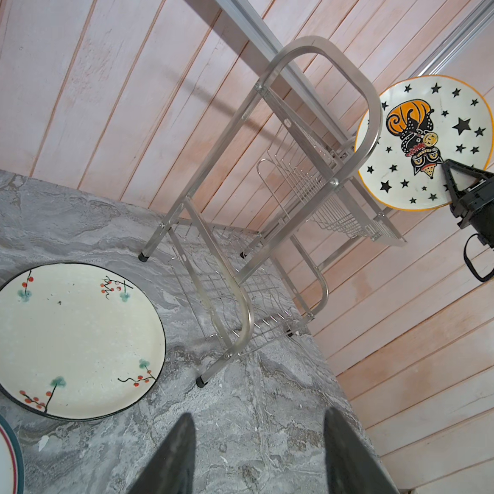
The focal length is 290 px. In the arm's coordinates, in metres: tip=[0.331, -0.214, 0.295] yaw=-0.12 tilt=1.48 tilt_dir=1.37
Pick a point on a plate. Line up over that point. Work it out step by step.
Plate: at (71, 331)
Spot straight below the gripper: below the picture
Error right in the picture ≈ -0.070 m
Error up in the picture ≈ 0.198 m
Picture right, in the arm's axes = (cos(yaw), sin(yaw)) = (cos(-0.12), sin(-0.12)) = (0.993, -0.120)
Picture up, in the arm's axes = (-sin(yaw), cos(yaw)) = (0.120, 0.993)
Move = error right × picture right + error up × picture up = -0.070 × (0.993, -0.120) + 0.198 × (0.120, 0.993) = (-0.046, 0.205) m
Goal = tip + move = (0.331, -0.214) + (-0.046, 0.205) = (0.285, -0.009) m
Distance to move = √((-0.046)² + 0.205²) = 0.210 m
Lined up before moving (within 0.02 m)? 0.210 ≥ 0.02, so no
